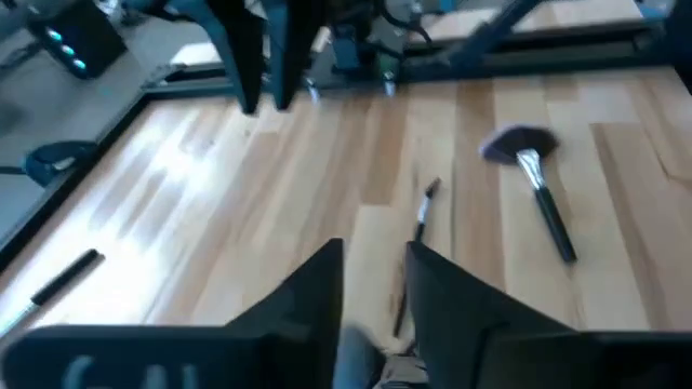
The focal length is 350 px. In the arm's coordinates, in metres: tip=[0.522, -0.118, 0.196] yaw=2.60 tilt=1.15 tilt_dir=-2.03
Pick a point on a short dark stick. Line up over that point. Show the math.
Short dark stick: pixel (65, 277)
Where the gripper would land: below the picture
Gap right in the picture: about -0.347 m
Gap up in the picture: about 0.138 m
Picture right, in the arm's axes = (cos(yaw), sin(yaw)) = (cos(2.60), sin(2.60)) = (-0.857, 0.516)
Picture up, in the arm's axes = (-sin(yaw), cos(yaw)) = (-0.516, -0.857)
Move = gap right * picture right + gap up * picture up = -0.347 * (-0.857, 0.516) + 0.138 * (-0.516, -0.857) = (0.226, -0.297) m
Target = tip + move = (0.522, -0.118) + (0.226, -0.297) = (0.748, -0.415) m
Length of the move = sqrt(0.226^2 + (-0.297)^2) = 0.373 m
Lined up already (within 0.02 m)? 0.373 >= 0.02, so no
